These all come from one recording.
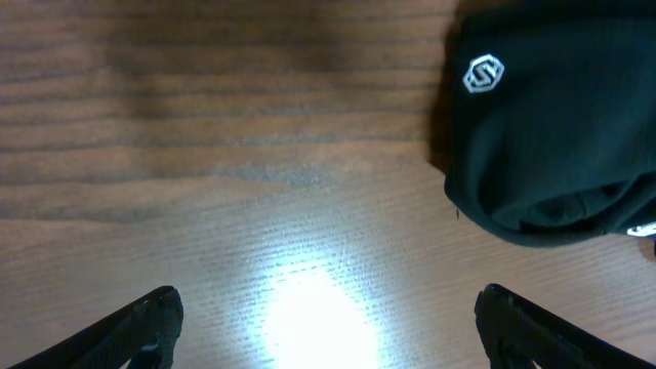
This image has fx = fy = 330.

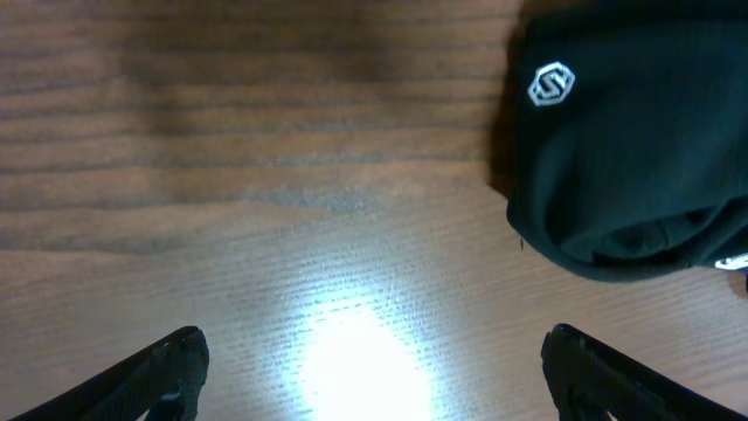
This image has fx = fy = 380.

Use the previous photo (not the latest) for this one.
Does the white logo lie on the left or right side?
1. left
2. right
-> 2
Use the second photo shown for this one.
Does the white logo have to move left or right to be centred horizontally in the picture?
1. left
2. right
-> 1
